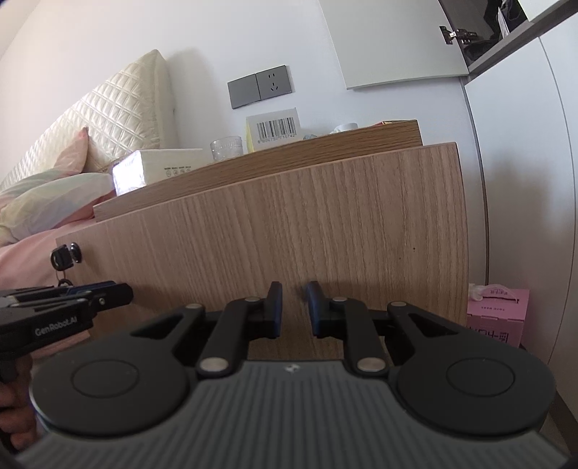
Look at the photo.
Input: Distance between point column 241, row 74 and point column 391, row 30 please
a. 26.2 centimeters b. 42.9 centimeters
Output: b
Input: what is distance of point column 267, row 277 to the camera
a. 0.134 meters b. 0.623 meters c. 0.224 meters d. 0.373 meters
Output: a
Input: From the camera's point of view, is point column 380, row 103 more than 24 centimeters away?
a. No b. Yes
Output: b
